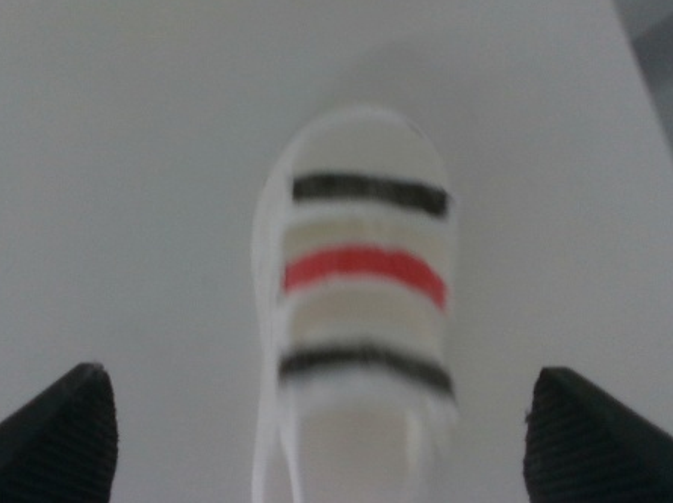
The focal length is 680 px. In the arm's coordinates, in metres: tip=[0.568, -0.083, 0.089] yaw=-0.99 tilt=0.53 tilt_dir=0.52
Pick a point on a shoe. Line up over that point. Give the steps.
Shoe: pixel (362, 299)
Where the gripper would land: (303, 402)
Offset right in the image ≈ 0.014 m
Offset up in the image ≈ 0.025 m
Image right, in the arm's axes = (cos(yaw), sin(yaw)) = (cos(-0.99), sin(-0.99)) = (0.549, -0.836)
Image up, in the arm's axes = (-sin(yaw), cos(yaw)) = (0.836, 0.549)
Move = offset right × image right + offset up × image up = 0.014 × (0.549, -0.836) + 0.025 × (0.836, 0.549) = (0.029, 0.002) m
Goal = tip + move = (0.568, -0.083) + (0.029, 0.002) = (0.597, -0.081) m
Distance to move = √(0.029² + 0.002²) = 0.029 m
Lined up already (within 0.02 m)? 0.029 ≥ 0.02, so no
